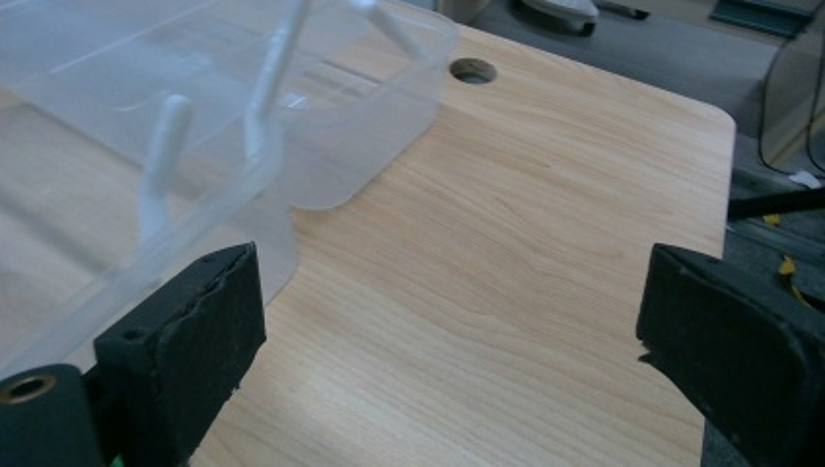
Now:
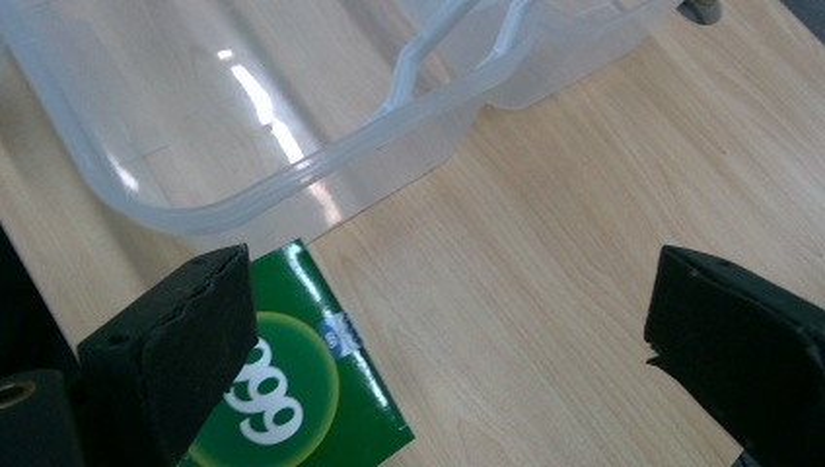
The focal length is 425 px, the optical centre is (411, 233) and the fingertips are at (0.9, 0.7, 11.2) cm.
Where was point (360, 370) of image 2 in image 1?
out of view
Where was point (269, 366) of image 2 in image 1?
out of view
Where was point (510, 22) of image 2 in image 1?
[252, 132]
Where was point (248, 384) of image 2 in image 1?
out of view
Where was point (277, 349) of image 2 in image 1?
out of view
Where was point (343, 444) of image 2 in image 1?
out of view
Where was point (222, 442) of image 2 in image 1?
out of view
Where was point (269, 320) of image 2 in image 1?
out of view
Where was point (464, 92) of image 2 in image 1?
[227, 203]
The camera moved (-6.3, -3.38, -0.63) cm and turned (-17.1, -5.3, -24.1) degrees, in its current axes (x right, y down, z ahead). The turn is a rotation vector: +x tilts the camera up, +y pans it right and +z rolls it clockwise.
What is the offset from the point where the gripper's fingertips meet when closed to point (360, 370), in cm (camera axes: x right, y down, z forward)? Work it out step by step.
In image 1: out of view, so can't triangulate
Depth ≈ 15.2 cm
Right of the camera = (x − centre x) × depth ÷ focal length = (360 − 411) × 15.2 ÷ 425 = -1.8 cm
Down from the camera = (y − centre y) × depth ÷ focal length = (370 − 233) × 15.2 ÷ 425 = 4.9 cm
From the fingertips = (right, down, depth) − fingertips = (-1.8, 4.9, 15.2) − (0.9, 0.7, 11.2) = (-2.7, 4.2, 4.0) cm
Between the fingers? no
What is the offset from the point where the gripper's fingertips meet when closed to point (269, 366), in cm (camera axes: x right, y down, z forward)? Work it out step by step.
In image 1: out of view, so can't triangulate
Depth ≈ 14.6 cm
Right of the camera = (x − centre x) × depth ÷ focal length = (269 − 411) × 14.6 ÷ 425 = -4.9 cm
Down from the camera = (y − centre y) × depth ÷ focal length = (366 − 233) × 14.6 ÷ 425 = 4.6 cm
From the fingertips = (right, down, depth) − fingertips = (-4.9, 4.6, 14.6) − (0.9, 0.7, 11.2) = (-5.8, 3.9, 3.4) cm
Between the fingers? no
